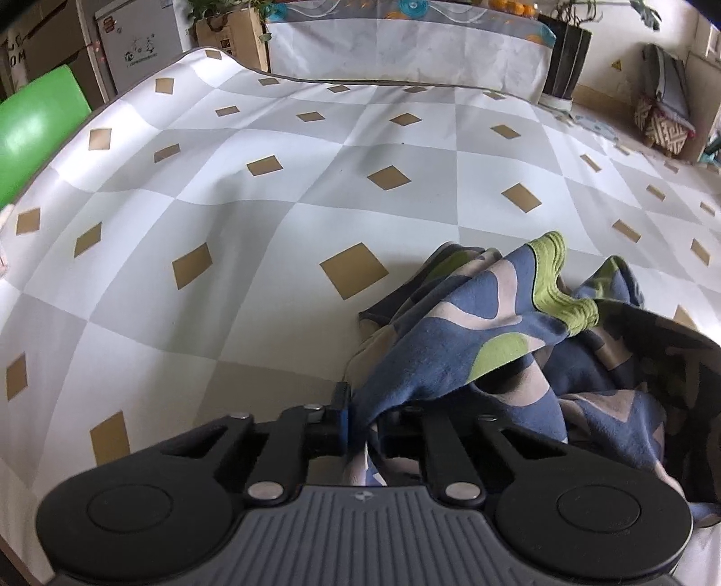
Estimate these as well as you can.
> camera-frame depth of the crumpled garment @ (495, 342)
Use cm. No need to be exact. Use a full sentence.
Relative to the camera, the crumpled garment @ (495, 342) sits at a depth of 13 centimeters.
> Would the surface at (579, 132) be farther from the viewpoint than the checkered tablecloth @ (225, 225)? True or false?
True.
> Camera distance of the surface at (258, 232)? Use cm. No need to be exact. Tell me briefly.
The surface at (258, 232) is at a depth of 31 centimeters.
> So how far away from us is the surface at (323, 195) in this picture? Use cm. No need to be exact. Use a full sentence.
Looking through the camera, the surface at (323, 195) is about 36 centimeters away.
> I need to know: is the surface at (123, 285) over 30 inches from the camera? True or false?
False.
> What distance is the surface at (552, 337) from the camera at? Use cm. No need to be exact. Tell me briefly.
The surface at (552, 337) is at a depth of 16 centimeters.
